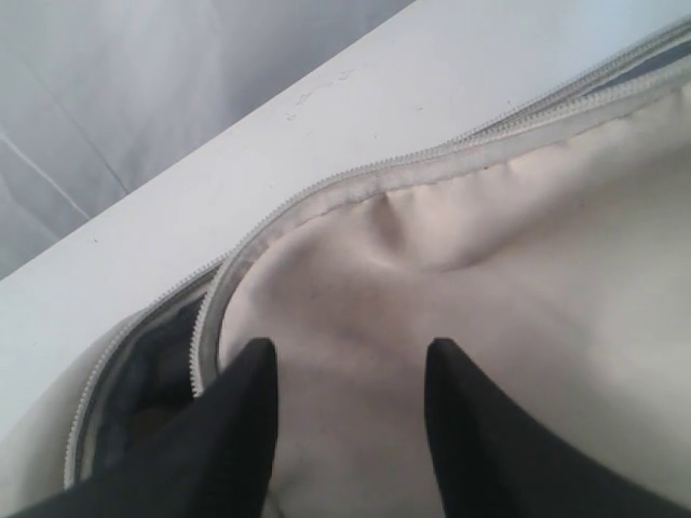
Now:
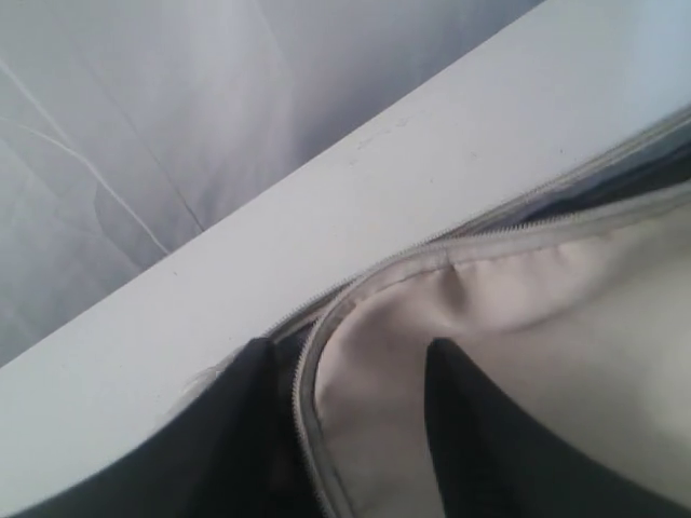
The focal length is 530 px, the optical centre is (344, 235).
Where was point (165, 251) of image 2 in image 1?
[86, 217]
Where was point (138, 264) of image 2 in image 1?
[55, 232]
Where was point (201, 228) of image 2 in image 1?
[125, 191]
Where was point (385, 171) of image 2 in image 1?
[325, 127]
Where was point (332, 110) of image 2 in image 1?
[267, 63]
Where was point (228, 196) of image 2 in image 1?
[156, 158]
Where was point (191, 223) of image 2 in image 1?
[115, 186]
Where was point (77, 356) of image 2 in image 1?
out of view
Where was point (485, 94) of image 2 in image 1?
[428, 45]
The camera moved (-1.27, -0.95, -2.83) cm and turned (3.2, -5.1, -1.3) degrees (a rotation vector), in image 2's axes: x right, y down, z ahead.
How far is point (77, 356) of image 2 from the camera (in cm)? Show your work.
Match in image 1: out of view, so can't triangulate
Estimated depth ≈ 48.5 cm
